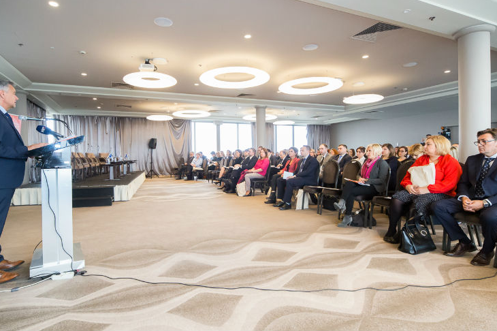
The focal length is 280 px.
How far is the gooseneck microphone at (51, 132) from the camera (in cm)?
236.5
